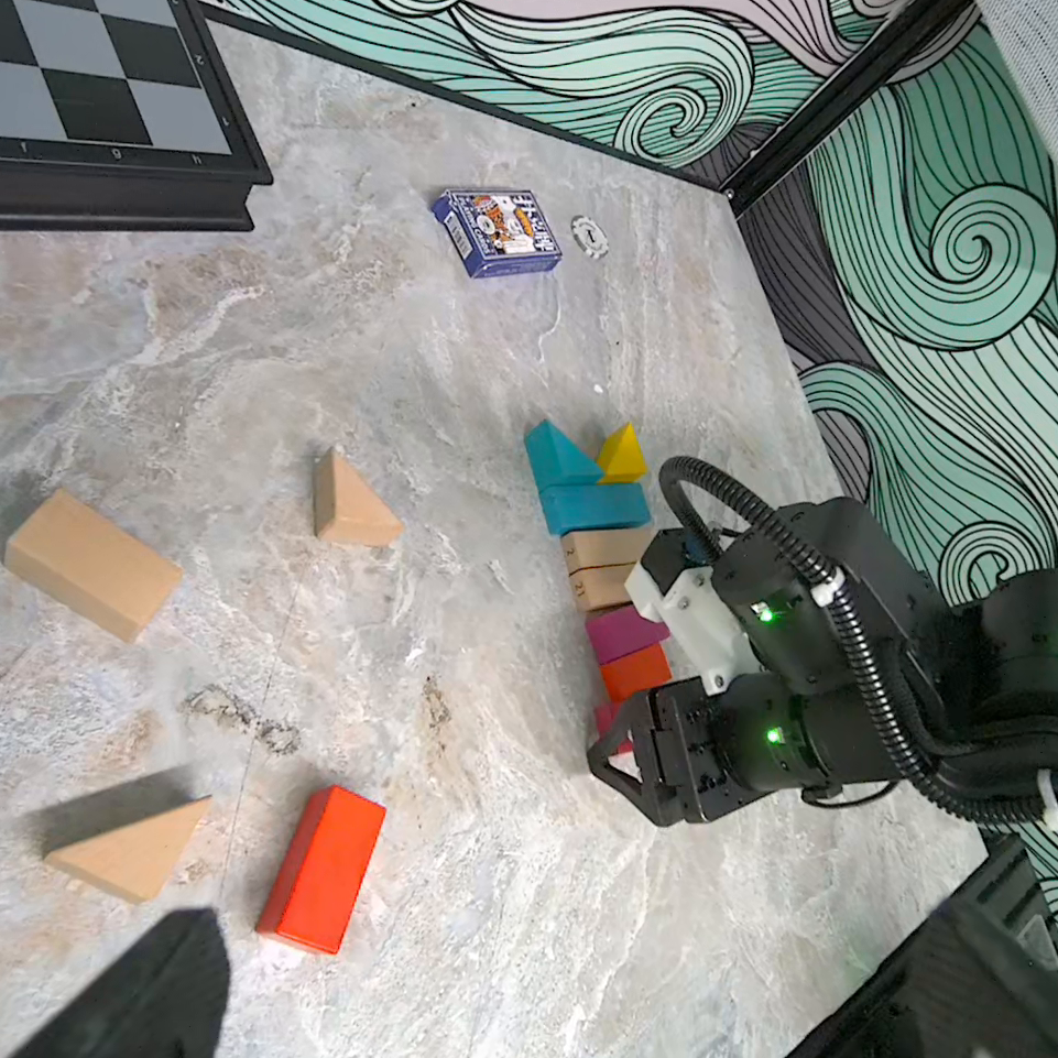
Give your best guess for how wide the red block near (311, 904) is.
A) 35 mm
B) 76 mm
A

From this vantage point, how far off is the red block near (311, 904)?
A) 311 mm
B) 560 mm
A

